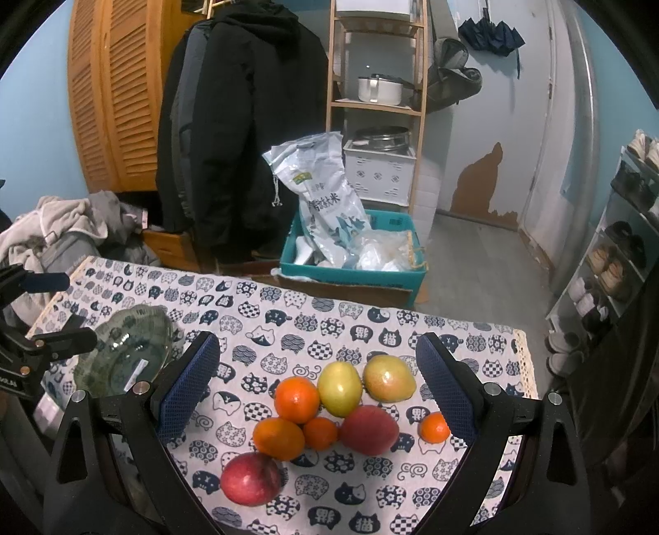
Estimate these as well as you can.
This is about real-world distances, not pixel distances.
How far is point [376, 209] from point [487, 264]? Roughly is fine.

Approx. 83 centimeters

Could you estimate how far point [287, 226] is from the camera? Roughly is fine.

Approx. 75 centimeters

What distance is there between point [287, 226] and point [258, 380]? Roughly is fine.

Approx. 49 centimeters

